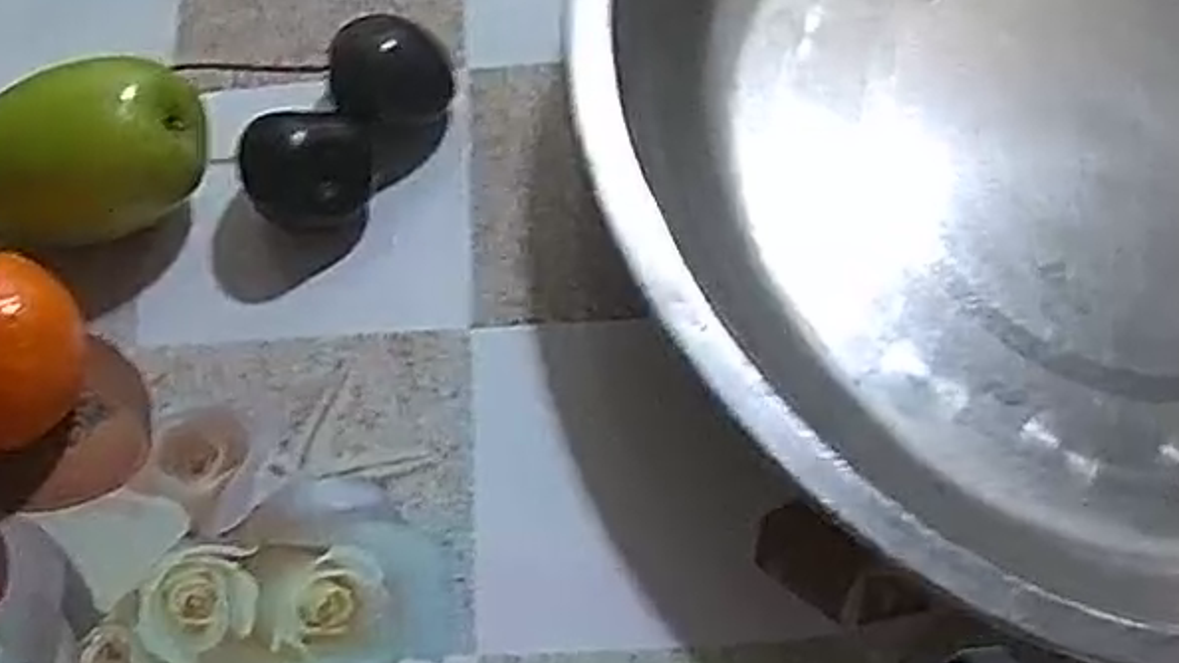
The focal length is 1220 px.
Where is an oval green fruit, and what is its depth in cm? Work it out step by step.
Position in the image: (94, 147)
Opposite edges: (53, 68), (94, 244)
Size in the image = √((94 − 53)² + (244 − 68)²) = 181 px
Real size ≈ 3.5 cm
Distance = focal length × real size / size in the image = 1220 × 3.5 / 181 = 23.6 cm
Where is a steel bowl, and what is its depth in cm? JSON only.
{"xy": [1074, 147], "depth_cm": 22.4}
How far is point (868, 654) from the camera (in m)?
0.187
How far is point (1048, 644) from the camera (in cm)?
15.4
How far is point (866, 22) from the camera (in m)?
0.244
